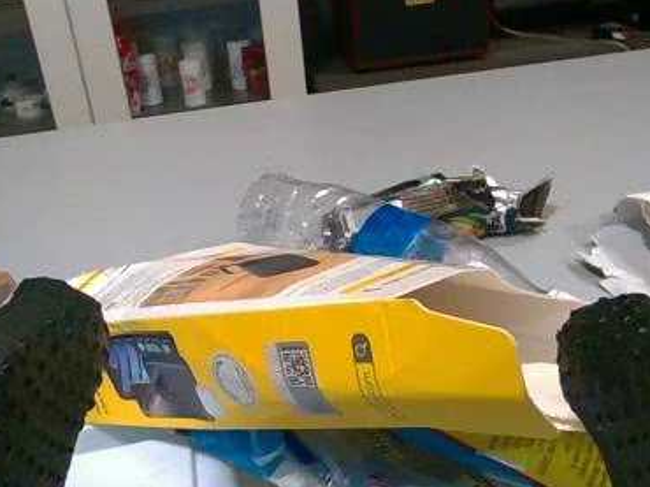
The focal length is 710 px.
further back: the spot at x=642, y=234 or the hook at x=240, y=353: Not in frame
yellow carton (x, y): x=308, y=341
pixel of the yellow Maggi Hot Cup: Can't see any yellow Maggi Hot Cup
